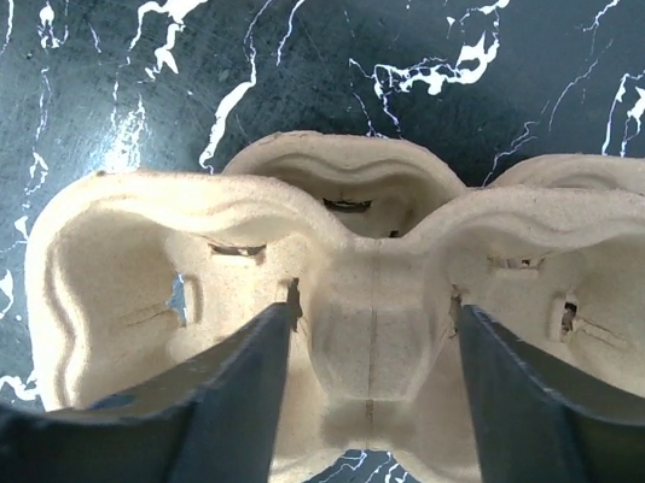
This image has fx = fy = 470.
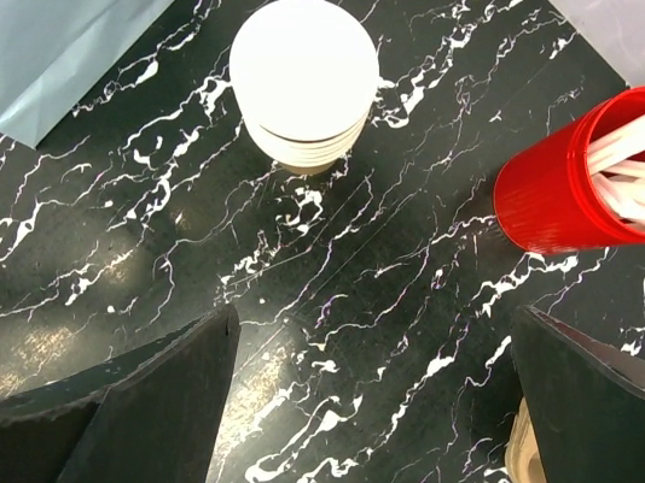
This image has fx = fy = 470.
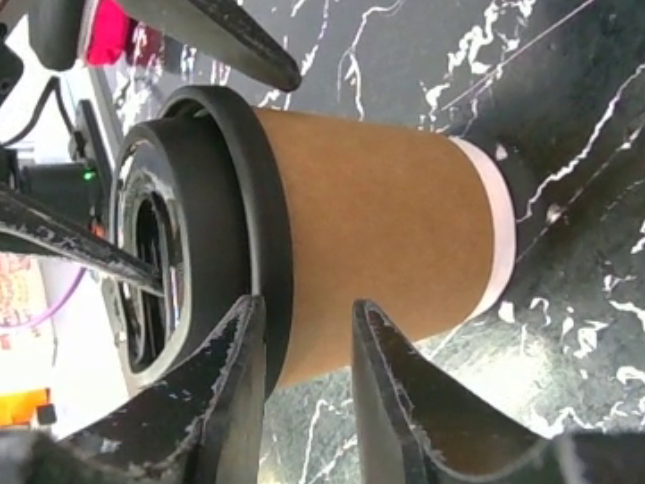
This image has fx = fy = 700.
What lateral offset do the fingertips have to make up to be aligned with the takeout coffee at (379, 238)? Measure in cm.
Right by 1.8 cm.

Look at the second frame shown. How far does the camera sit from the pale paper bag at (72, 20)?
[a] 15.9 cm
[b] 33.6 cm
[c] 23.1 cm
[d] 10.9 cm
b

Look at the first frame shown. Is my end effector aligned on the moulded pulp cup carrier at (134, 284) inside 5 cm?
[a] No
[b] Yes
a

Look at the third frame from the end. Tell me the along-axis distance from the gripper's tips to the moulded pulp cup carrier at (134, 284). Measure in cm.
1.5 cm.

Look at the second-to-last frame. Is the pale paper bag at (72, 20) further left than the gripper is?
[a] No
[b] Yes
b

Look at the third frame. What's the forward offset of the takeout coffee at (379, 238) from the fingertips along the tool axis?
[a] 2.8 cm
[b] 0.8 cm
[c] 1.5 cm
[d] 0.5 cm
a

